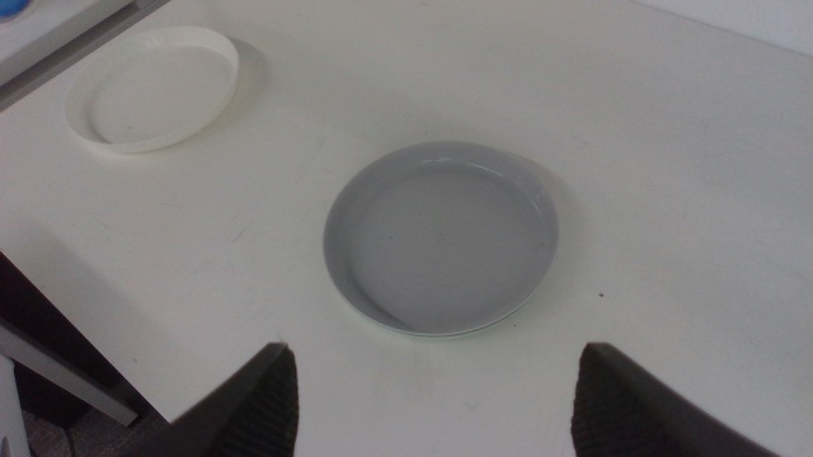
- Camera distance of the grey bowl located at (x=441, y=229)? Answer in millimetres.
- 456 millimetres.
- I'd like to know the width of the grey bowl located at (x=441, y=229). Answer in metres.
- Around 0.178 metres across.
